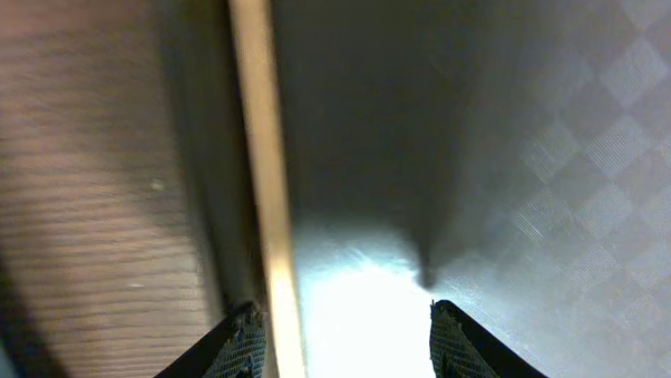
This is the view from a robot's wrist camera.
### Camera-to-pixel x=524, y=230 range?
99 mm

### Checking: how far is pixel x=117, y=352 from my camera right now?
118 mm

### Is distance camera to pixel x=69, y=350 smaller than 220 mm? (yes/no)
yes

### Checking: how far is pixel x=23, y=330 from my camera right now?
116 mm

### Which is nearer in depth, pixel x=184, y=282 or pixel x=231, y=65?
pixel x=231, y=65

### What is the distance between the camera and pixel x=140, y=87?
91 mm

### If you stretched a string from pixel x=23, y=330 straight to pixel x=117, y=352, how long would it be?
30 mm

